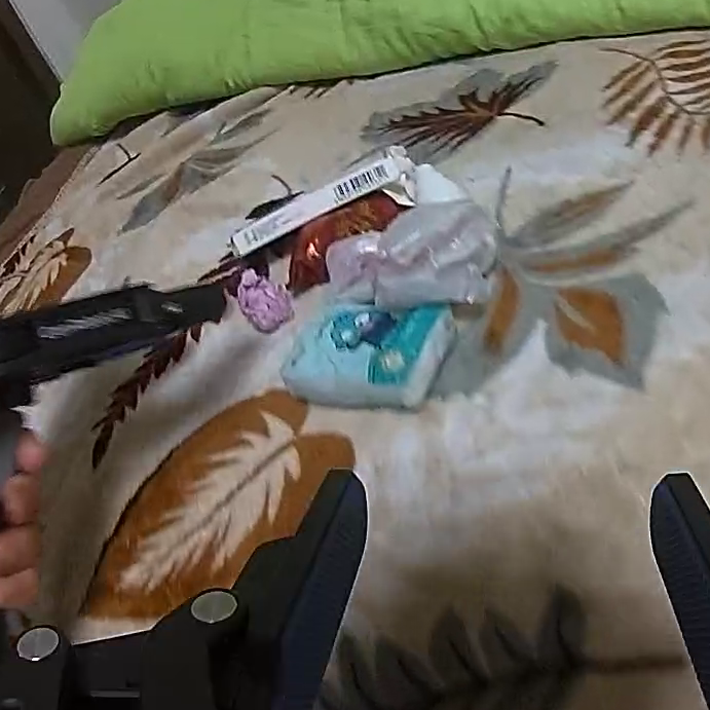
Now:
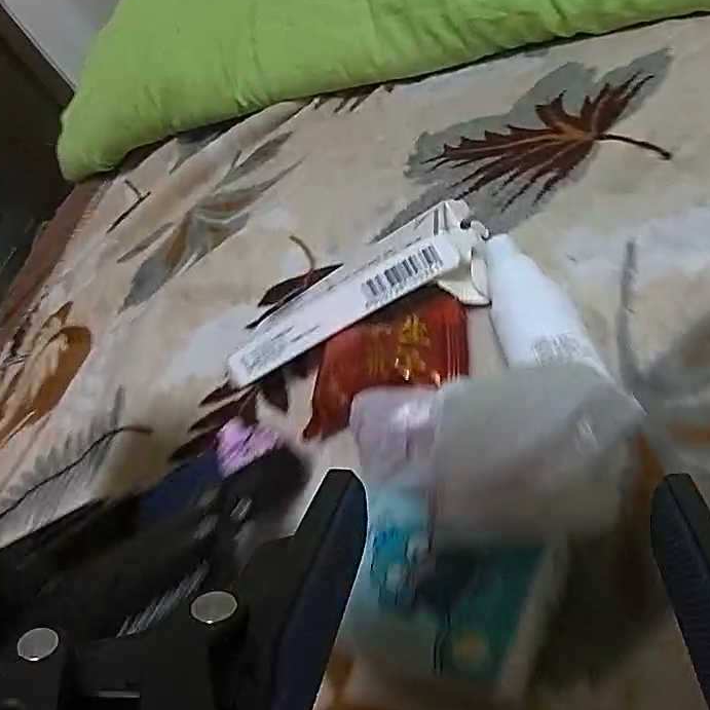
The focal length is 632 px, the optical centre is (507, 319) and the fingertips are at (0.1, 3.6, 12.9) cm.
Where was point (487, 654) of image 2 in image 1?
[402, 364]
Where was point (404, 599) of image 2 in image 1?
[352, 343]
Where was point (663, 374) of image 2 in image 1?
[520, 237]
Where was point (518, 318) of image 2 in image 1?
[433, 198]
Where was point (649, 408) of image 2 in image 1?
[510, 252]
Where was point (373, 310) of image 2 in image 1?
[339, 205]
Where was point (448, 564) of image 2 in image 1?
[381, 321]
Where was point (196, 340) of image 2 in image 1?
[194, 241]
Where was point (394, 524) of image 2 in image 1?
[347, 312]
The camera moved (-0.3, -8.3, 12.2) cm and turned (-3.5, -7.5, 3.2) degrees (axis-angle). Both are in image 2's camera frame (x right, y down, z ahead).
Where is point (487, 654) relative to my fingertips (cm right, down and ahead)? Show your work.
In image 1: (402, 364)
Lens distortion: too large to triangulate
Depth by eye ≈ 14.7 cm
Right of the camera ≈ -0.5 cm
Down from the camera ≈ 8.6 cm
Offset = (right, down, depth) - fingertips = (-0.5, 8.6, 14.7) - (0.1, 3.6, 12.9) = (-0.6, 5.0, 1.8) cm
Would closing now pinch that exact spot? no
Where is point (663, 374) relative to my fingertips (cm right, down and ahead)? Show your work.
In image 1: (520, 237)
Lens distortion: small
With the camera's turn undone = (520, 237) rotated by (3.5, 7.5, -3.2) degrees = (598, 193)
Parallax in y = 193 - 374 = -181 px
Pixels from centre = 193 - 319 = -126 px
Depth = (focal length × move down - pixels from centre × move ahead) / parallax = (632 × (-8.3) - (-126) × 12.2) / (-181) = (-5245.6 - (-1537.2)) / (-181) = -3708.4 / (-181) = 20.5 cm
Right of the camera = (x - centre x) × depth / focal length = (663 - 507) × 20.5 / 632 = 5.1 cm
Down from the camera = (y - centre y) × depth / focal length = (374 - 319) × 20.5 / 632 = 1.8 cm
Offset = (right, down, depth) - fingertips = (5.1, 1.8, 20.5) - (0.1, 3.6, 12.9) = (5.0, -1.8, 7.6) cm
Would closing now pinch that exact spot? no
